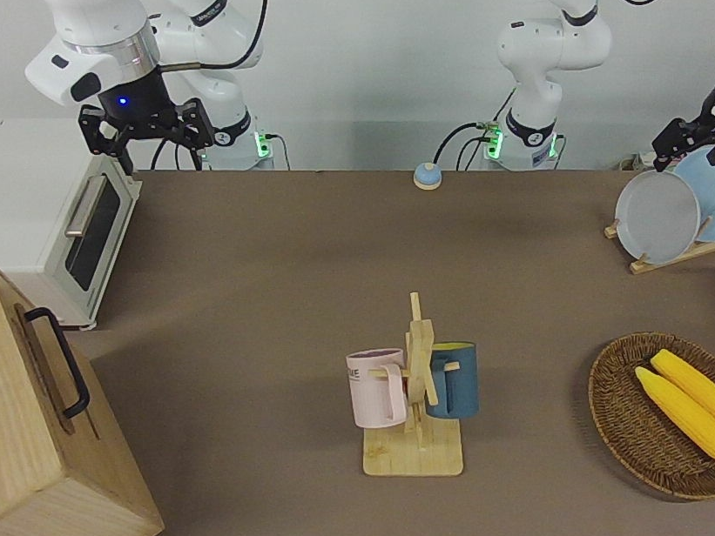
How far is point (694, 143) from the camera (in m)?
0.77
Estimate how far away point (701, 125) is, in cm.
74.7
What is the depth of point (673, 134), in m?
0.76
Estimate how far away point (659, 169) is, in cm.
83.3
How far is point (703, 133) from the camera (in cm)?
75.6
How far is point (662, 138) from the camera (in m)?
0.78
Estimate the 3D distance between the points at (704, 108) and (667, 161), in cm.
9.6
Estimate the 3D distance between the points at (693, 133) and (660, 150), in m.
0.05
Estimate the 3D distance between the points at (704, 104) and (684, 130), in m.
0.04
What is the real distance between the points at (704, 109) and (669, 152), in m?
0.07
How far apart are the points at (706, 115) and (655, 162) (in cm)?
11.0
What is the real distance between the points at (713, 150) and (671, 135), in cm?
13.0
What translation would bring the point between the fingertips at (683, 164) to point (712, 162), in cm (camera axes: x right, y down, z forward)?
4.4, -0.2, -0.4
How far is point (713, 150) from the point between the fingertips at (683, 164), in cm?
4.7
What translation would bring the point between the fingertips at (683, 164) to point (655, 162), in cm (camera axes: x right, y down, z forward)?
-5.3, 0.1, -1.7
